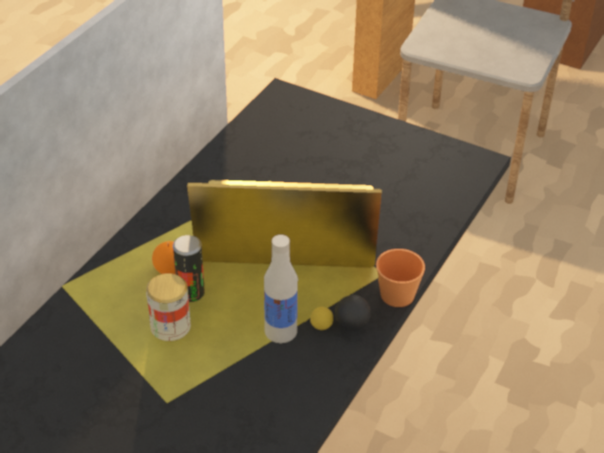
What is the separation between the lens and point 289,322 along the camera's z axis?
1.982 m

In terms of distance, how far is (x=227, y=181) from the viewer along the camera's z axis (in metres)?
2.334

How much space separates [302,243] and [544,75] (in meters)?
1.375

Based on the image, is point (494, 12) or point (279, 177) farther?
point (494, 12)

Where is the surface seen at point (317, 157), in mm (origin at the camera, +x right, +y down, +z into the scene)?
(35, -154, 2420)

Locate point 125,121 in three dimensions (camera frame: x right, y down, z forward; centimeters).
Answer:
(-38.9, -23.3, 240.2)

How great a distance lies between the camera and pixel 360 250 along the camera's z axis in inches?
83.42

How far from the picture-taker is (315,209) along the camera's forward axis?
2029 mm

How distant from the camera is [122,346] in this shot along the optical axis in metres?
2.002

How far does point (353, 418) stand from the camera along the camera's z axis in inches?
111.32

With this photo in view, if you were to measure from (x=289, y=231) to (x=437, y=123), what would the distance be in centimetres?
179.7

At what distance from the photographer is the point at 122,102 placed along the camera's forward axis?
2.362m

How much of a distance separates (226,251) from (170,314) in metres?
0.227

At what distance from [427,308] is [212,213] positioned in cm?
122.1

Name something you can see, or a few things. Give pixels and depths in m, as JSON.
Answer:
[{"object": "ball", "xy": [321, 318], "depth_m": 2.010}, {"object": "cup", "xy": [399, 272], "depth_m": 2.114}]

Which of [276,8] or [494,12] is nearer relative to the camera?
[494,12]

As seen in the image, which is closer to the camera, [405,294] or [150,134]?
[405,294]

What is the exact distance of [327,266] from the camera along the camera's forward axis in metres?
2.163
